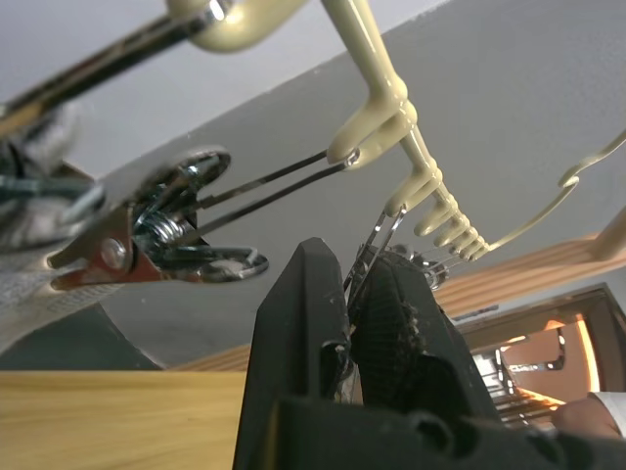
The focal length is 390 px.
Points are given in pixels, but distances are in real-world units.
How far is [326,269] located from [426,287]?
0.021 metres

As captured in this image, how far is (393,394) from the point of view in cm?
6.5

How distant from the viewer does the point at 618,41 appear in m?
0.654

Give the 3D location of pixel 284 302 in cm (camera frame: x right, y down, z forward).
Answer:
(-0.5, 1.2, 7.2)

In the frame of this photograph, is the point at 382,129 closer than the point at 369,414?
No

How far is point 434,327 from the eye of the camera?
0.219 ft

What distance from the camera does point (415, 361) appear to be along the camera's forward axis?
6.2 centimetres

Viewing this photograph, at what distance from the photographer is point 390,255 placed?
8.8 centimetres

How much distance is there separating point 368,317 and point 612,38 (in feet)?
2.791

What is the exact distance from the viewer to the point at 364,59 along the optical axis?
0.078 m

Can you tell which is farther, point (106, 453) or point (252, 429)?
point (106, 453)

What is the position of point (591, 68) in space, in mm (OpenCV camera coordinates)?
(497, -295, 671)

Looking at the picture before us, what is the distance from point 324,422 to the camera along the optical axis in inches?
1.78

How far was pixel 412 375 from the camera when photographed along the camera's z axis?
0.063 metres

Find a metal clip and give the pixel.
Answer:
(378, 236)

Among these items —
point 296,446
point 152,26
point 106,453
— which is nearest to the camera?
point 296,446

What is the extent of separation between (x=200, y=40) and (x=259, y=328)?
52mm

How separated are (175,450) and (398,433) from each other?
32.8cm
